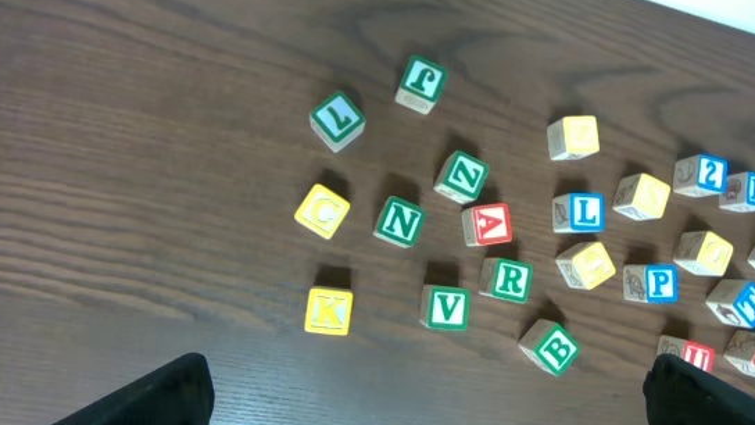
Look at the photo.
The light-wood cube @ 704,250 lies at roughly 38 centimeters from the camera.
The separation between the fingertips and the yellow-faced cube @ 321,213 measures 24 centimeters.
To grasp the light-wood cube @ 704,250, the jaws have to slide right.
